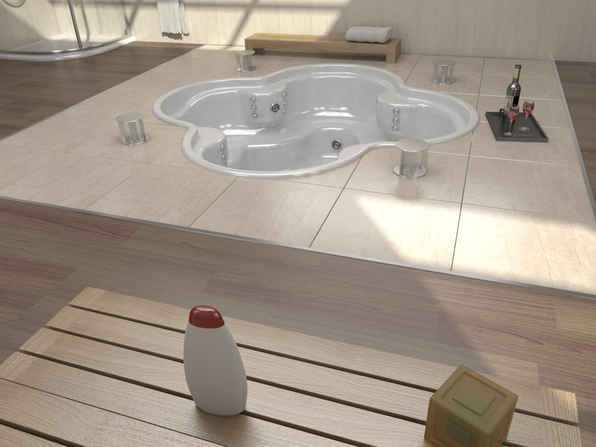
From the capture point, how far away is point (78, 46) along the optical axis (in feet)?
15.0

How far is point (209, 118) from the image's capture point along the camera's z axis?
3.78 m

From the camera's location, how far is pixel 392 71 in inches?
152

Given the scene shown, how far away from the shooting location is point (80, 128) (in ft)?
9.90

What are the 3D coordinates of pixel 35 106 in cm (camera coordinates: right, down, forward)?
(-173, -77, 340)

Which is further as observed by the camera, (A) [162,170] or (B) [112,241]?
(A) [162,170]

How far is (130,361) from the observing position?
4.06 feet

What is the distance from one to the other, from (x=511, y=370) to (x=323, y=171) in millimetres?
1306

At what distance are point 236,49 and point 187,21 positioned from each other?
0.60m

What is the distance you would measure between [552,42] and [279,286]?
133 inches

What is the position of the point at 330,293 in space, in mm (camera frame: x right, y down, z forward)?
(103, 224, 1649)

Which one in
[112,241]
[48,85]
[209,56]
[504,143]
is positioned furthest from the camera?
[209,56]

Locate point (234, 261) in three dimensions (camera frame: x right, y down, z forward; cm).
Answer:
(-22, 13, 182)

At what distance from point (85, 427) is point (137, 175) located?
64.1 inches

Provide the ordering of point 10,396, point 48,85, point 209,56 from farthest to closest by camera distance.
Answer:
point 209,56
point 48,85
point 10,396

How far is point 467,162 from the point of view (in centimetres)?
246

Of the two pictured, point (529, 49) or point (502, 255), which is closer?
point (502, 255)

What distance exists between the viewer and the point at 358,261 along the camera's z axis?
1794mm

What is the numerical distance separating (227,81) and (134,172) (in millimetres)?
1531

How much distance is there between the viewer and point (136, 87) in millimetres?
3726

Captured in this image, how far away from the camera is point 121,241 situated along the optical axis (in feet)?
6.40

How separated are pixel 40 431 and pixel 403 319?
0.98 metres

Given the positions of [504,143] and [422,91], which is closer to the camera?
[504,143]
